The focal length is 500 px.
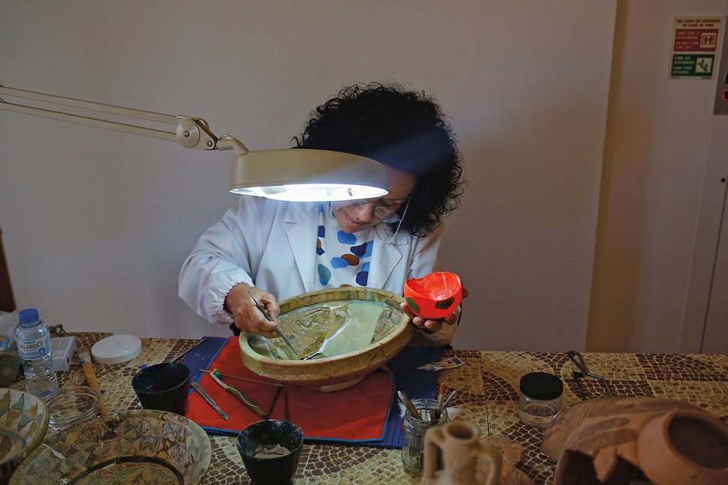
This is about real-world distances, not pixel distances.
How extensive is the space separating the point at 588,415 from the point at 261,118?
6.69 feet

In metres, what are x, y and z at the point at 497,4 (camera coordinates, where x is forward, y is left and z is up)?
(2.26, -0.61, 1.08)

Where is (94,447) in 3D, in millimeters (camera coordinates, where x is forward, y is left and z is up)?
(1161, 627, -478)

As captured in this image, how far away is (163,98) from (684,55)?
2507mm

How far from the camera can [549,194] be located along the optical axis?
2.47 meters

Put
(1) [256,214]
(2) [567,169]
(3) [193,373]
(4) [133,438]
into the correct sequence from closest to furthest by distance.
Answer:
(4) [133,438] < (3) [193,373] < (1) [256,214] < (2) [567,169]

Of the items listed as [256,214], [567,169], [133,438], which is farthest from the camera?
[567,169]

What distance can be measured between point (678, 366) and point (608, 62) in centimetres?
142

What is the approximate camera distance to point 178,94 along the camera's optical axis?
2.50 meters

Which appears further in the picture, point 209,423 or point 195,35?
point 195,35

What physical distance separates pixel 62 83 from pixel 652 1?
113 inches

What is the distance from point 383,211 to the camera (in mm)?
1873

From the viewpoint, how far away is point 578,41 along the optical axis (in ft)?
7.44

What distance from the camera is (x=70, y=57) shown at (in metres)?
2.50

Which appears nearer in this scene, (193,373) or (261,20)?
(193,373)

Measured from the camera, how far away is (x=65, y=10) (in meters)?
2.45

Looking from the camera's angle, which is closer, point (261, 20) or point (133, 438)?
point (133, 438)

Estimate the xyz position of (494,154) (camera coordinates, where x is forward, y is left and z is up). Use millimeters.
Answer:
(2436, -635, 432)

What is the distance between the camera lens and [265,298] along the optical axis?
159 cm

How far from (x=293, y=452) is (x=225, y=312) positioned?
798 millimetres

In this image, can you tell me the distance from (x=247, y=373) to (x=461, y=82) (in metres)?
1.64

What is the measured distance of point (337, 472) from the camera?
1159mm

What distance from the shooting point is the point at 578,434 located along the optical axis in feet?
3.06
